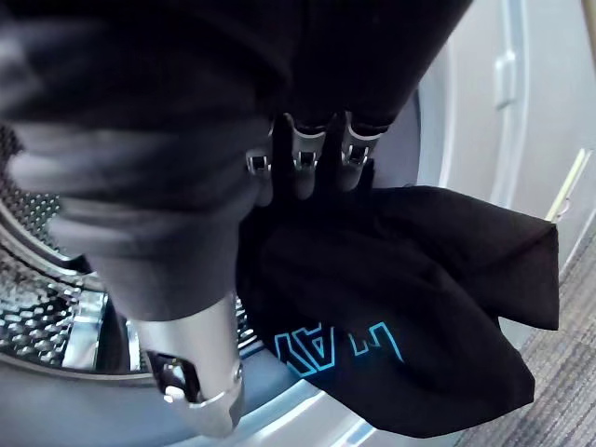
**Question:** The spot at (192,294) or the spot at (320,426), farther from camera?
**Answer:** spot at (320,426)

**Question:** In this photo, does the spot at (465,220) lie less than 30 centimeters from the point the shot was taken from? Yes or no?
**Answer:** yes

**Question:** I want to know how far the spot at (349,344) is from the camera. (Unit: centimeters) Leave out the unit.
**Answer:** 25.0

